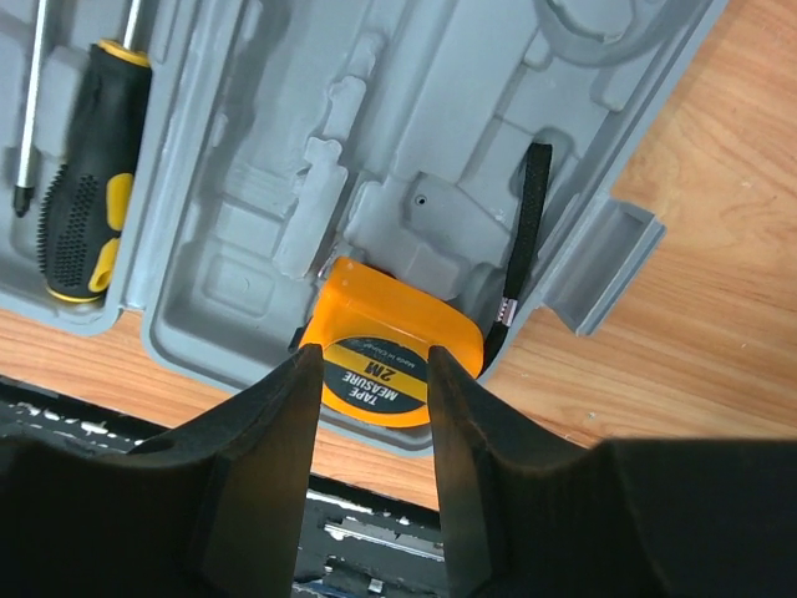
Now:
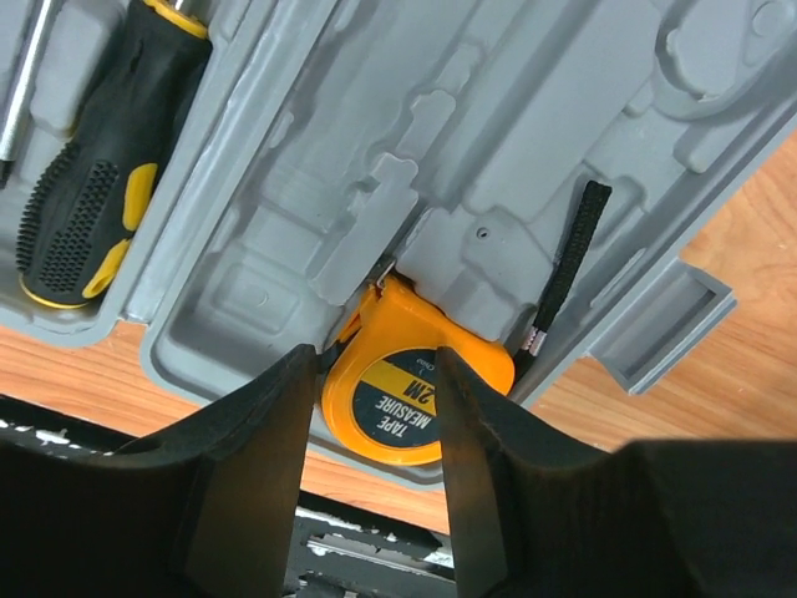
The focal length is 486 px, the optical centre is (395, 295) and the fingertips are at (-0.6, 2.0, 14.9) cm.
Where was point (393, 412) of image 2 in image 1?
[360, 385]
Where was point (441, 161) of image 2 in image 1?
[372, 140]
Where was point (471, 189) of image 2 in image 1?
[394, 159]
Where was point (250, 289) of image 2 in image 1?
[234, 278]
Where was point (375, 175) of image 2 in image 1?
[307, 158]
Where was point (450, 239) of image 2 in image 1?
[387, 208]
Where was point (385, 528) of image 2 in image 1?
[397, 512]
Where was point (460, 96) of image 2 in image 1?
[371, 79]
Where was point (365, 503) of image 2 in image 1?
[372, 485]
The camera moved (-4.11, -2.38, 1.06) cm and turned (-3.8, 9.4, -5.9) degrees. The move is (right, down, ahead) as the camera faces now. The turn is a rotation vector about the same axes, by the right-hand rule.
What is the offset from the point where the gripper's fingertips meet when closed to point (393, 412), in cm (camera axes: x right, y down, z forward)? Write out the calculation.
Match in image 1: (360, 385)
Lens distortion: small
Without the rotation = (360, 385) rotated by (3.8, -9.4, 5.9) degrees = (271, 346)
Disparity in x = 271 − 393 = -122 px
Pixels from centre = 271 − 395 = -124 px
Depth = (focal length × move right − pixels from centre × move ahead) / disparity = (486 × (-4.11) − (-124) × 1.06) / (-122) = (-1997.46 − (-131.44)) / (-122) = -1866.02 / (-122) = 15.3 cm
Right of the camera = (x − centre x) × depth / focal length = (393 − 395) × 15.3 / 486 = -0.1 cm
Down from the camera = (y − centre y) × depth / focal length = (412 − 295) × 15.3 / 486 = 3.7 cm
From the fingertips = (right, down, depth) − fingertips = (-0.1, 3.7, 15.3) − (-0.6, 2.0, 14.9) = (0.5, 1.7, 0.4) cm
Is that point where the fingertips would close? maybe
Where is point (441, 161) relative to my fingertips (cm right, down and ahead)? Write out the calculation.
Match in image 1: (372, 140)
Lens distortion: small
Without the rotation = (372, 140) rotated by (3.8, -9.4, 5.9) degrees = (308, 94)
Disparity in x = 308 − 441 = -133 px
Pixels from centre = 308 − 395 = -87 px
Depth = (focal length × move right − pixels from centre × move ahead) / disparity = (486 × (-4.11) − (-87) × 1.06) / (-133) = (-1997.46 − (-92.22)) / (-133) = -1905.24 / (-133) = 14.3 cm
Right of the camera = (x − centre x) × depth / focal length = (441 − 395) × 14.3 / 486 = 1.4 cm
Down from the camera = (y − centre y) × depth / focal length = (161 − 295) × 14.3 / 486 = -3.9 cm
From the fingertips = (right, down, depth) − fingertips = (1.4, -3.9, 14.3) − (-0.6, 2.0, 14.9) = (2.0, -5.9, -0.6) cm
Is that point where the fingertips would close? no
